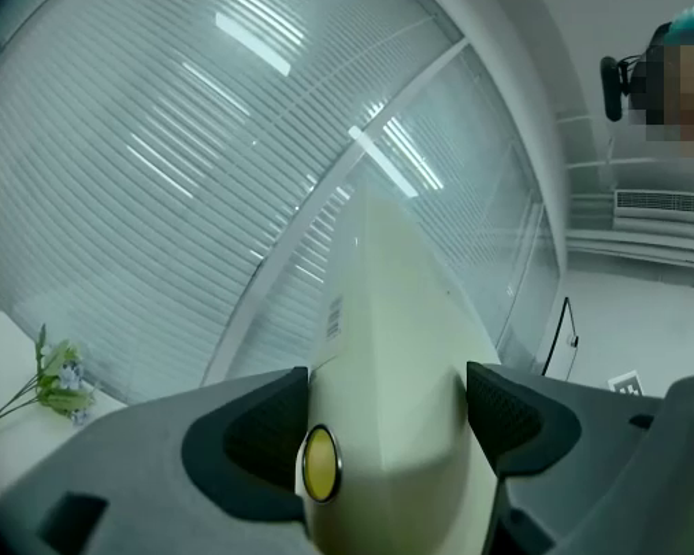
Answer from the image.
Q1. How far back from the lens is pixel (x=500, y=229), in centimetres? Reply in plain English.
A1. In camera coordinates, pixel (x=500, y=229) has a depth of 76.6cm.

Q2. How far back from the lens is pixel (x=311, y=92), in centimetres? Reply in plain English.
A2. In camera coordinates, pixel (x=311, y=92) has a depth of 36.5cm.

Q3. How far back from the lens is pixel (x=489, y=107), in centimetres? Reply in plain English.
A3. In camera coordinates, pixel (x=489, y=107) has a depth of 62.8cm.

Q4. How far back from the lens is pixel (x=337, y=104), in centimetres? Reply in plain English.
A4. In camera coordinates, pixel (x=337, y=104) has a depth of 39.5cm.

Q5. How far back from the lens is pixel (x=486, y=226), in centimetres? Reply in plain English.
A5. In camera coordinates, pixel (x=486, y=226) has a depth of 71.3cm.

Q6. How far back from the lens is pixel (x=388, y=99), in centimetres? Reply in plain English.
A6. In camera coordinates, pixel (x=388, y=99) has a depth of 43.5cm.

